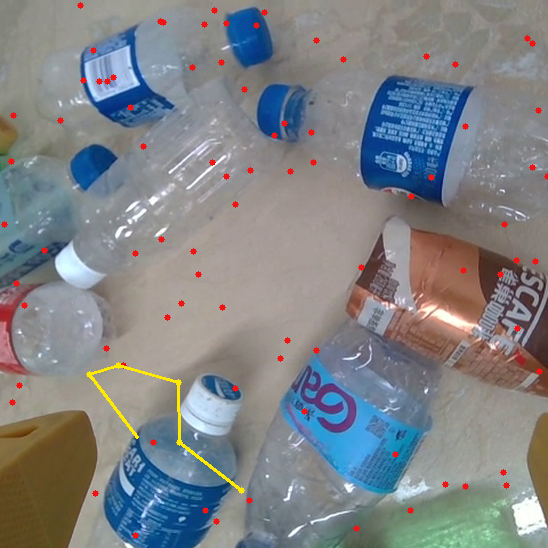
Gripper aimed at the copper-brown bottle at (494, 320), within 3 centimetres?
No.
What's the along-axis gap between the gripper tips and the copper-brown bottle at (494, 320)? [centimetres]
8.6 centimetres.
